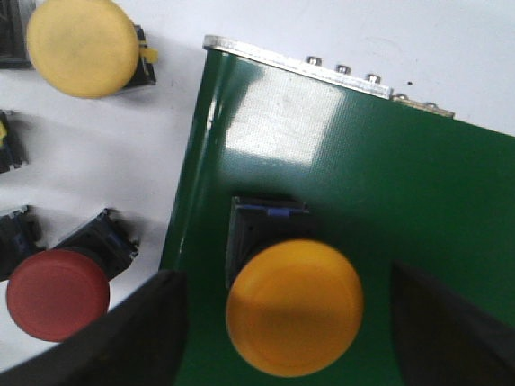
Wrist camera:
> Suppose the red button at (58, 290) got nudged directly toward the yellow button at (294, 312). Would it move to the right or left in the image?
right
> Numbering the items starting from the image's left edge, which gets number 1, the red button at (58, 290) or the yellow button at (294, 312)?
the red button
